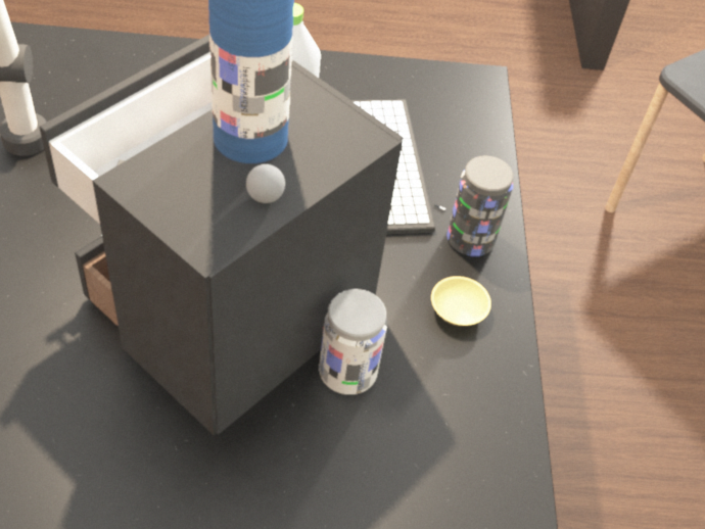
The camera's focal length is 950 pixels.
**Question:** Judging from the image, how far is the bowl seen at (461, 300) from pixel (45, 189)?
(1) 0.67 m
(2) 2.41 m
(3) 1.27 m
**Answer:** 1

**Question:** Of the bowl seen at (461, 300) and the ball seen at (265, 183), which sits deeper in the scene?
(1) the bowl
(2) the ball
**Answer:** 1

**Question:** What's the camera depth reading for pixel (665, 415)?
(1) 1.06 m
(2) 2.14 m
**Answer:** 2

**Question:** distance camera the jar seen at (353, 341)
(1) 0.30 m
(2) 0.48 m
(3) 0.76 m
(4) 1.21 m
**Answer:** 4

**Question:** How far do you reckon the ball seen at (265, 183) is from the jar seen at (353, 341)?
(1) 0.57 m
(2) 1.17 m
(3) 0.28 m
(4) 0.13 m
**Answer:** 3

